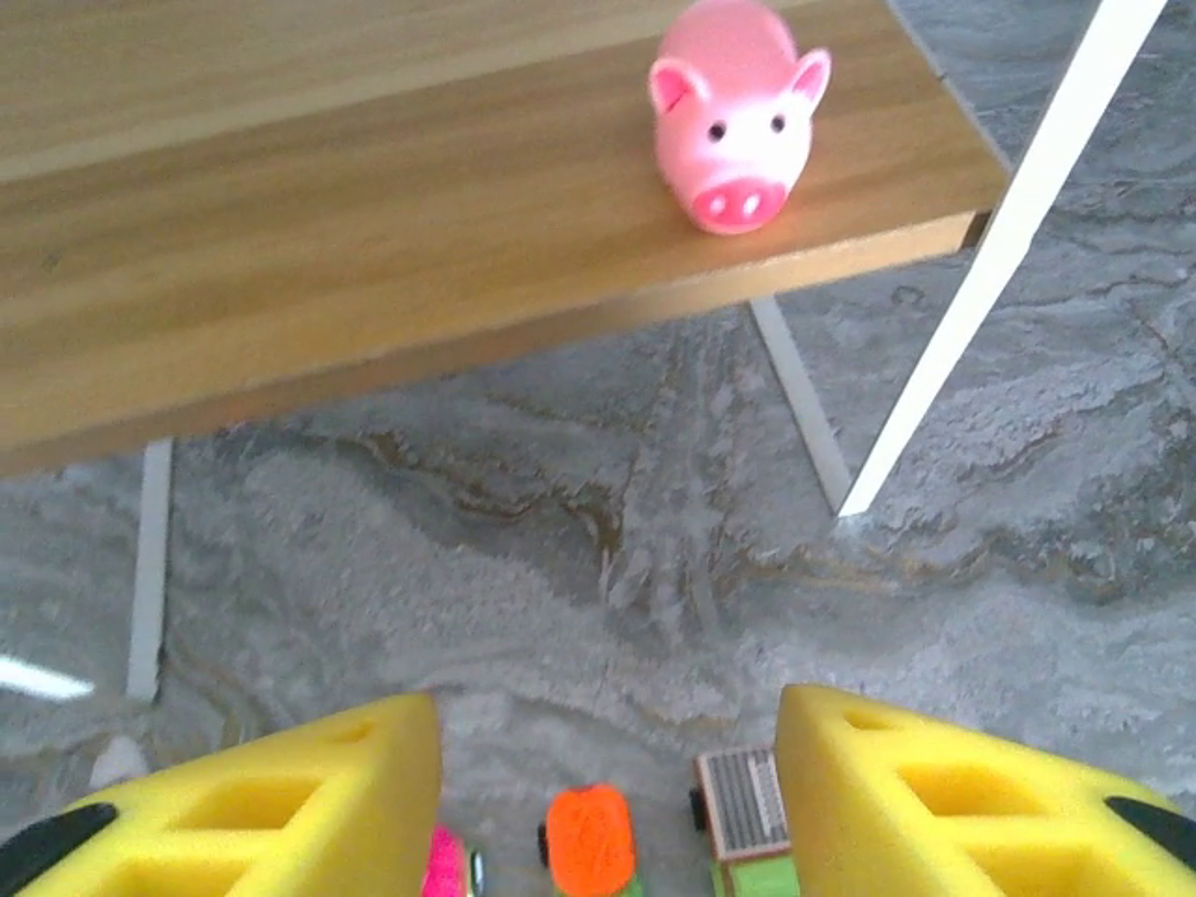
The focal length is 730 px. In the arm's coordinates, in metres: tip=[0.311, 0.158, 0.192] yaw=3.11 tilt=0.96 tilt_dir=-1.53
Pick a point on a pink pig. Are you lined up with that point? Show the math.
Pink pig: at (733, 92)
Spot straight below the gripper: (666, 810)
Offset right in the image ≈ 0.028 m
Offset up in the image ≈ 0.107 m
Image right, in the arm's axes = (cos(yaw), sin(yaw)) = (cos(3.11), sin(3.11)) = (-1.000, 0.032)
Image up, in the arm's axes = (-sin(yaw), cos(yaw)) = (-0.032, -1.000)
Move = offset right × image right + offset up × image up = 0.028 × (-1.000, 0.032) + 0.107 × (-0.032, -1.000) = (-0.031, -0.106) m
Goal = tip + move = (0.311, 0.158) + (-0.031, -0.106) = (0.280, 0.052) m
Length of the move = √((-0.031)² + (-0.106)²) = 0.110 m
Lined up (within 0.02 m)? 0.110 ≥ 0.02, so no
